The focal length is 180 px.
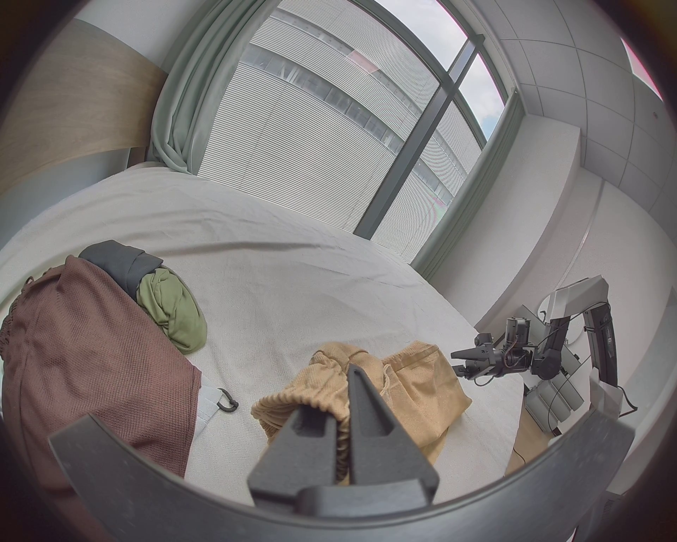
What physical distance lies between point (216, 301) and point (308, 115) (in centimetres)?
118.5

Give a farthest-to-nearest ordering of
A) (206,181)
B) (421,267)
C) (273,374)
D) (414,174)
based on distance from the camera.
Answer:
(421,267) → (414,174) → (206,181) → (273,374)

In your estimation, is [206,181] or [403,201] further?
[403,201]

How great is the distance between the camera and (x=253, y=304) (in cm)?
32.6

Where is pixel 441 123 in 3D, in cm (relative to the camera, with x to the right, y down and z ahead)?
(89.7, -126.9, 116.3)

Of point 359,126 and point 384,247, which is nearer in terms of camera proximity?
point 359,126

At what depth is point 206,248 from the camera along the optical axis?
0.372 metres

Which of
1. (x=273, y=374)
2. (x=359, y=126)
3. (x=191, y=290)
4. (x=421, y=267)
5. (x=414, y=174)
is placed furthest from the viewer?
(x=421, y=267)

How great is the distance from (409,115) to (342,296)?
1.564 m

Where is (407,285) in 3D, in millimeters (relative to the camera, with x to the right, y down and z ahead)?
(381, 76, 952)

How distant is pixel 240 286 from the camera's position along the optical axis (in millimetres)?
345

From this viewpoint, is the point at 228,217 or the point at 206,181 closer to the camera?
the point at 228,217

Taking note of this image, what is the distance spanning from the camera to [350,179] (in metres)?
1.278

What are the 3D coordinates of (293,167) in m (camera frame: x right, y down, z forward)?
(-0.283, -0.667, 1.066)

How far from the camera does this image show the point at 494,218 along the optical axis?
1.582 metres

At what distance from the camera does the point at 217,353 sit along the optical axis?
0.216 metres

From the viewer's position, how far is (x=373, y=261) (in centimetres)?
100.5

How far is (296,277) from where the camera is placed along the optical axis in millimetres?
477

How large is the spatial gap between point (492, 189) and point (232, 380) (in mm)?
2614

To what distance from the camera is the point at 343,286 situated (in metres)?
0.569

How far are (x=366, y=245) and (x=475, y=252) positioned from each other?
1.391 m

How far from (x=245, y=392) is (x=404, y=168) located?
1585 millimetres

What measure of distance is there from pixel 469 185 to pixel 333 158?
141.0 cm
